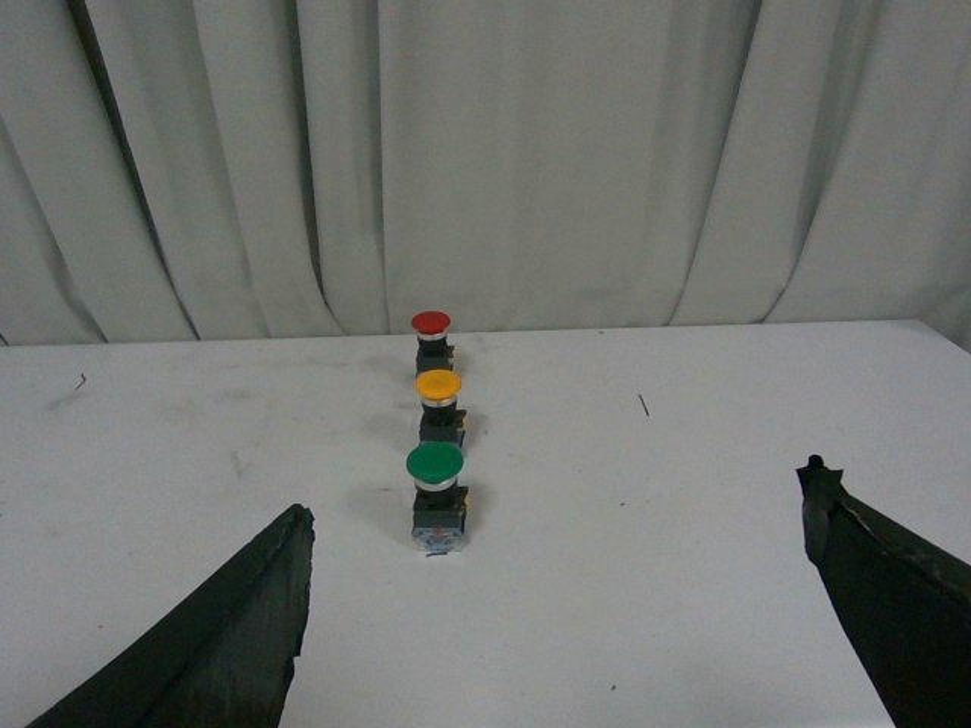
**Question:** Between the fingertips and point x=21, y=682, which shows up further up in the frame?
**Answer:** the fingertips

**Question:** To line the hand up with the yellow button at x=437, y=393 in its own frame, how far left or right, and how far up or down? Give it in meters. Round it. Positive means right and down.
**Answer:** [-0.05, 0.19]

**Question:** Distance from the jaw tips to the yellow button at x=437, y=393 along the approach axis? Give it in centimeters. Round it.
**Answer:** 33

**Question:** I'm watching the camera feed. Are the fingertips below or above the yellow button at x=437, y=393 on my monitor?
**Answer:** below

